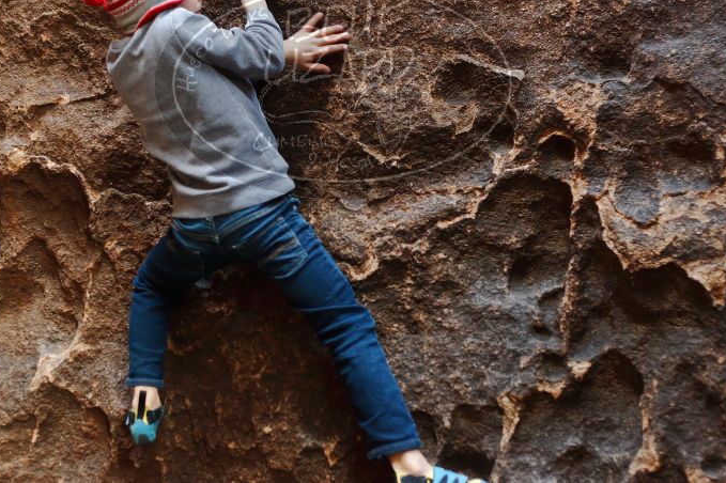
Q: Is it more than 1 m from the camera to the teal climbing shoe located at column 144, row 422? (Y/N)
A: Y
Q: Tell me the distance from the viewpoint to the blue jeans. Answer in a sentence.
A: The distance between the lens and the blue jeans is 2.66 m.
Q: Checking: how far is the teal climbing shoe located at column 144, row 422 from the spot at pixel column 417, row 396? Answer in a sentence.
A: From the teal climbing shoe located at column 144, row 422 to the spot at pixel column 417, row 396 it is 0.60 m.
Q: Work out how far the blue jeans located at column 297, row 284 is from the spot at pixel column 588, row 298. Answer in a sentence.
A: distance from the blue jeans located at column 297, row 284 to the spot at pixel column 588, row 298 is roughly 0.61 m
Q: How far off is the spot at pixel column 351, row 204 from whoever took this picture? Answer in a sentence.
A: Along the camera's viewing axis, the spot at pixel column 351, row 204 is 2.83 m out.
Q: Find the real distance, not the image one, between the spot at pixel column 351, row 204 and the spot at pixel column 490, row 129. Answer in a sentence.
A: The spot at pixel column 490, row 129 lies at a distance from the spot at pixel column 351, row 204 of about 0.35 m.
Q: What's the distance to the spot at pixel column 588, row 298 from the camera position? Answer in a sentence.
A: The depth of the spot at pixel column 588, row 298 is 2.66 m.
